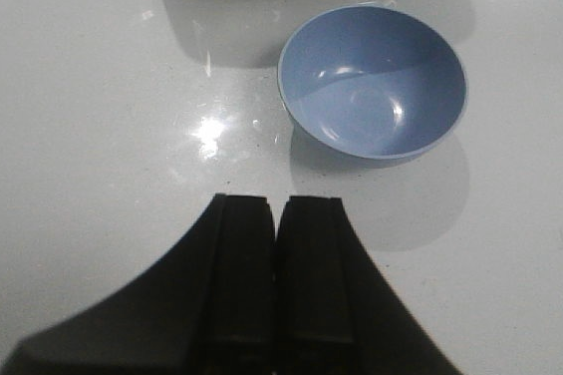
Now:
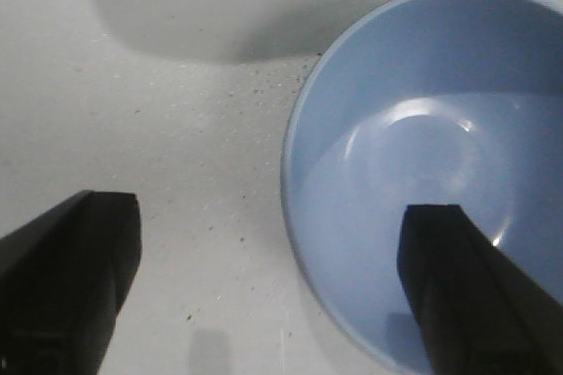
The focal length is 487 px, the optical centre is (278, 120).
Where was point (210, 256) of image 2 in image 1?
[241, 155]
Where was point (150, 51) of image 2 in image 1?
[211, 60]
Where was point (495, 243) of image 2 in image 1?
[401, 140]
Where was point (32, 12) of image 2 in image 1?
[150, 44]
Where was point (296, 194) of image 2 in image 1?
[286, 92]
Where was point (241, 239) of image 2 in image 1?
[258, 147]
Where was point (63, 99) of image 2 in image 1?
[163, 81]
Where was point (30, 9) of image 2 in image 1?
[149, 42]
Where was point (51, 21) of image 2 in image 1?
[160, 47]
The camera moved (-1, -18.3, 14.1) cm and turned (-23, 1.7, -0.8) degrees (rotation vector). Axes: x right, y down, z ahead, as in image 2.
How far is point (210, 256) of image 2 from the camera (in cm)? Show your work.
Same point in image 1: (241, 155)
Lens distortion: small
Corrected for the turn = (241, 155) rotated by (23, -1.7, 0.8) degrees = (225, -48)
Shift in y = -48 - 256 = -304 px
Pixels from centre = -48 - 120 = -168 px
Depth = (focal length × move down - pixels from centre × move ahead) / shift = (487 × (-18.3) - (-168) × 14.1) / (-304) = (-8912.1 - (-2368.8)) / (-304) = -6543.3 / (-304) = 21.5 cm
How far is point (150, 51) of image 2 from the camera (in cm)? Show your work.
Same point in image 1: (211, 60)
Lens distortion: small
Corrected for the turn = (211, 60) rotated by (23, -1.7, 0.8) degrees = (188, -164)
Shift in y = -164 - 51 = -215 px
Pixels from centre = -164 - 120 = -284 px
Depth = (focal length × move down - pixels from centre × move ahead) / shift = (487 × (-18.3) - (-284) × 14.1) / (-215) = (-8912.1 - (-4004.4)) / (-215) = -4907.7 / (-215) = 22.8 cm
